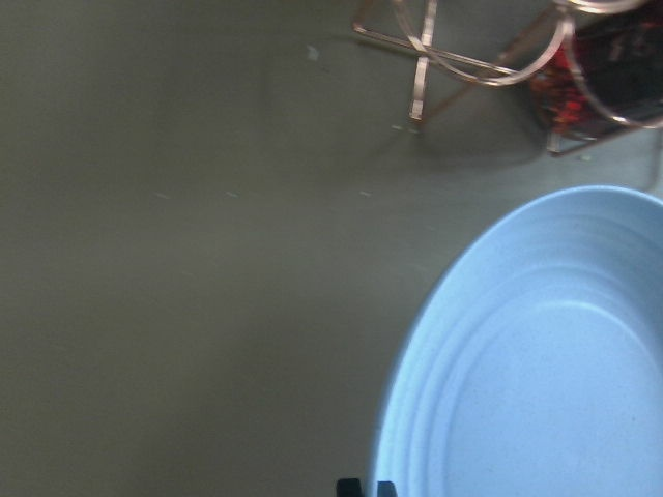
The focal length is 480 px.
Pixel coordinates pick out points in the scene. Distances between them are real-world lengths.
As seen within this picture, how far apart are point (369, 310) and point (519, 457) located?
96 millimetres

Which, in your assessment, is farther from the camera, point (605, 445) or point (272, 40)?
point (272, 40)

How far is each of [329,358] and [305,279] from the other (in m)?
0.042

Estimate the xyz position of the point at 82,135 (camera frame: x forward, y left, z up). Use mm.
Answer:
(222, 115, 54)

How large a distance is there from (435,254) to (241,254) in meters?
0.105

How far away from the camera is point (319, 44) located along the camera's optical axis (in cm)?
25.7

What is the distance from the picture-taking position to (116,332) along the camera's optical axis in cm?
21.8

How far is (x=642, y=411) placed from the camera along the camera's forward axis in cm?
21.6

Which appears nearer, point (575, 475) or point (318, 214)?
point (575, 475)

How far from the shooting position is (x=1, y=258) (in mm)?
210

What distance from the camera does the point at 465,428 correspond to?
0.621 feet

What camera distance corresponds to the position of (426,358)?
0.593ft

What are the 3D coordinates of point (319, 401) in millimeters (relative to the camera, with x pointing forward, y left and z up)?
(241, 6, -75)

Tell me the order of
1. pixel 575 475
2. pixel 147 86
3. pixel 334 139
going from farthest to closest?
pixel 334 139, pixel 147 86, pixel 575 475

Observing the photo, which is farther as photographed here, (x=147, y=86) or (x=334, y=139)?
(x=334, y=139)

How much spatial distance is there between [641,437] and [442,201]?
14.5cm

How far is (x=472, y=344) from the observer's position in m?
0.193

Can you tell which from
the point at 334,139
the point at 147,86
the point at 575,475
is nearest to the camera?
the point at 575,475

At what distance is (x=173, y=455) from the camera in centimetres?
22.1

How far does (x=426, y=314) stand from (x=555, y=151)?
0.560ft

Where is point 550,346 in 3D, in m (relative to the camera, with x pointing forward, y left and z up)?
(0.207, -0.094, -0.041)

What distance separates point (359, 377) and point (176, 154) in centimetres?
14.4

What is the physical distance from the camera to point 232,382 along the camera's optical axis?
0.230 m
